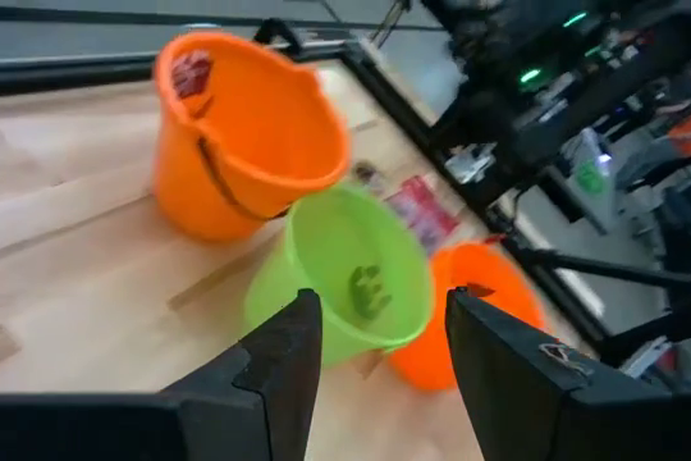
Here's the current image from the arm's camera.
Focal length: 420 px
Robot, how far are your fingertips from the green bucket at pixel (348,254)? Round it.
Roughly 0.32 m.
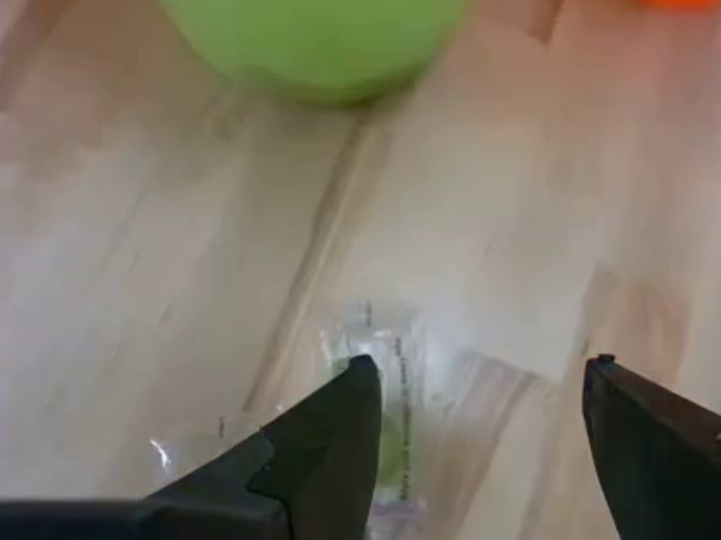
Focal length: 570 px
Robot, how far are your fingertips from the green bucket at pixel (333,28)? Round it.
Roughly 0.10 m.
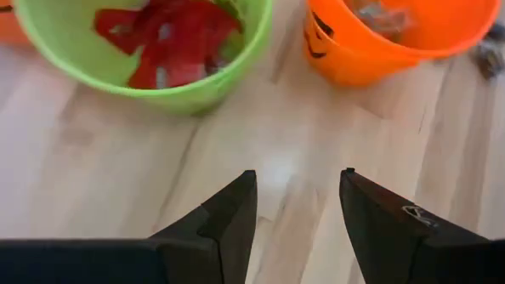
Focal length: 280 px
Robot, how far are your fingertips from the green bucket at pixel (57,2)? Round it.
Roughly 0.19 m.
